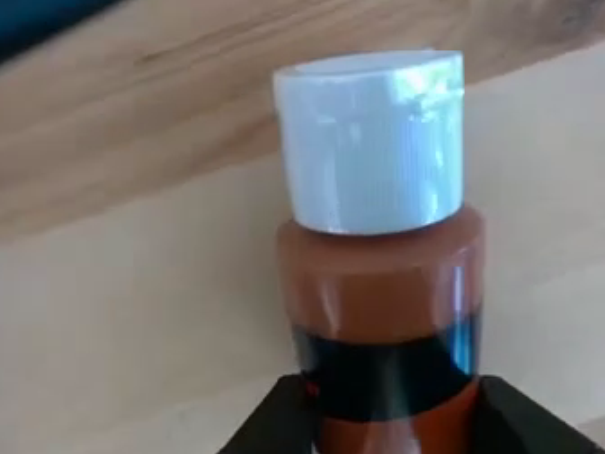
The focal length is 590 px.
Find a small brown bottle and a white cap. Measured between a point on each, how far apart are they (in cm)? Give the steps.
Small brown bottle: at (380, 242), depth: about 8.5 cm
White cap: at (368, 105), depth: about 7.7 cm
Difference in the image plane: about 1.7 cm
Depth difference = 8.5 - 7.7 = 0.8 cm
Straight-line distance = sqrt(difference in the image plane^2 + depth difference^2) = sqrt(1.7^2 + 0.8^2) = 1.9 cm
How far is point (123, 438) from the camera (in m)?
0.12
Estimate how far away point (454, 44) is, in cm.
9.9
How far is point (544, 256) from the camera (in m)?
0.12
